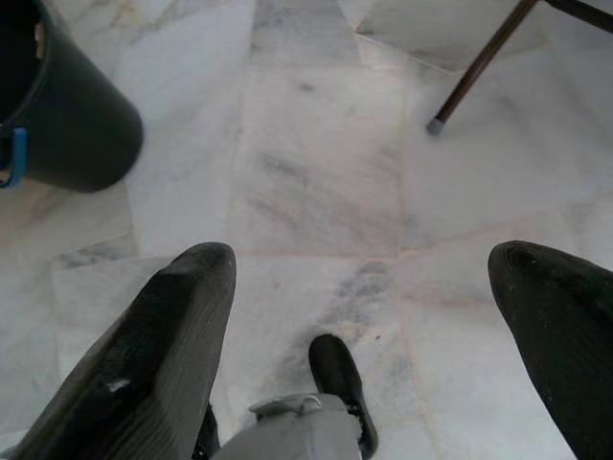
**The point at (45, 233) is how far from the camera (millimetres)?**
847 millimetres.

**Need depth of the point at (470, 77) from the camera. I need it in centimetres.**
63.7 centimetres.

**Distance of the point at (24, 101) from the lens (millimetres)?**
532 millimetres.

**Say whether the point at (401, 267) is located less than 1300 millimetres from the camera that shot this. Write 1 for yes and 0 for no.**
1

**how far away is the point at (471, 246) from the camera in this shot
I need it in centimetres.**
66.5 centimetres.

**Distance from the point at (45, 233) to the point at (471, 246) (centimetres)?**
86.5 centimetres.

